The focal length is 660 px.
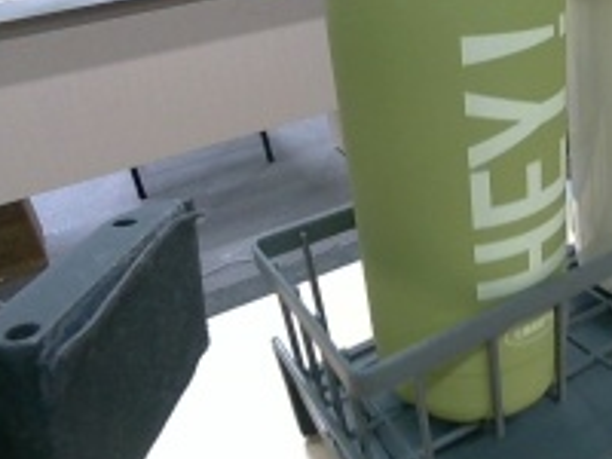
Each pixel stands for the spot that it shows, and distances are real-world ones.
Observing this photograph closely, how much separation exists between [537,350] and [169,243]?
0.501 feet

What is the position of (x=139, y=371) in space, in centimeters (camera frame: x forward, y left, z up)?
(8.4, 1.9, -1.7)

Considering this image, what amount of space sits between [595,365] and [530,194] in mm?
120

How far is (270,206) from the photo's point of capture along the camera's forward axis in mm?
1994

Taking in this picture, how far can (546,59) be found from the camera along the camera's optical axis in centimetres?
16.8

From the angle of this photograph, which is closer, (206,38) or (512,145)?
(512,145)

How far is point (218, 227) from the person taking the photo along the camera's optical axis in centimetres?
194.0

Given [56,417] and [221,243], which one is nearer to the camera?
[56,417]

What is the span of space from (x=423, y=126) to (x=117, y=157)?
1438mm

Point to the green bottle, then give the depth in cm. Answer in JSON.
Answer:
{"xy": [454, 102], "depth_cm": 16.7}

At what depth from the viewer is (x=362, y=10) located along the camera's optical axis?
16.5cm

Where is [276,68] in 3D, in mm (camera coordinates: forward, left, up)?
(1554, 64, 376)

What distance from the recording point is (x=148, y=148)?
5.074 ft

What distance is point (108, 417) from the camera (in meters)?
0.078

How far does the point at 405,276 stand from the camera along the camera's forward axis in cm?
19.9

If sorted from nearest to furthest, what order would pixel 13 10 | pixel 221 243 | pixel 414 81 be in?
1. pixel 414 81
2. pixel 13 10
3. pixel 221 243

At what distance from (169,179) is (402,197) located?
2171 millimetres

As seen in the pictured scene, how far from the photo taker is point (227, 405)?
33.2 cm
